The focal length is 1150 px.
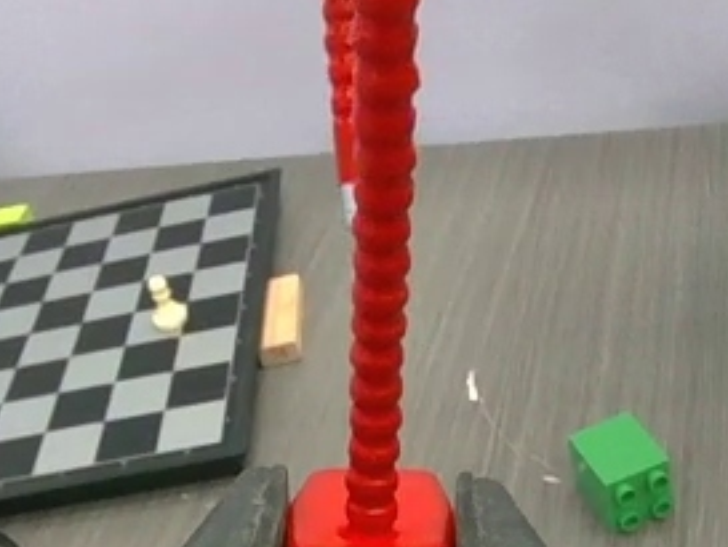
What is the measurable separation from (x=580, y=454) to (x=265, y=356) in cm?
22.7

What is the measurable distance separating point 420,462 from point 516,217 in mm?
236

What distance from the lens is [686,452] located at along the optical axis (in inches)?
21.59

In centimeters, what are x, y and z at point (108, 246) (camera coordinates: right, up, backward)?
(-18.1, 1.8, -82.5)

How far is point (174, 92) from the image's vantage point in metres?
0.964

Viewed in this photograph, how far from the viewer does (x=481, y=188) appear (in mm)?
813

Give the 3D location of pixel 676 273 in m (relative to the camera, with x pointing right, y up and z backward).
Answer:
(0.183, -0.001, -0.674)

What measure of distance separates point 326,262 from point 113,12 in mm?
312

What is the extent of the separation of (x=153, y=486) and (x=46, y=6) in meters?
0.493

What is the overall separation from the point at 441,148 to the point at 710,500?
419 millimetres

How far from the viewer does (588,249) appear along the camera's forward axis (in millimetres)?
717

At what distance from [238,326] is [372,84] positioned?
0.603 meters

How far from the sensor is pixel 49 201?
97.2 cm

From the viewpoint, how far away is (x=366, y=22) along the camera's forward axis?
0.323 feet

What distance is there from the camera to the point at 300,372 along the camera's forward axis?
2.227ft

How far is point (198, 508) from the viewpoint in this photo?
1.969 feet

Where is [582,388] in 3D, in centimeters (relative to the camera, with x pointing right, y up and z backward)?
(11.6, -6.1, -60.7)

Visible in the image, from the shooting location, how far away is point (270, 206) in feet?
2.693
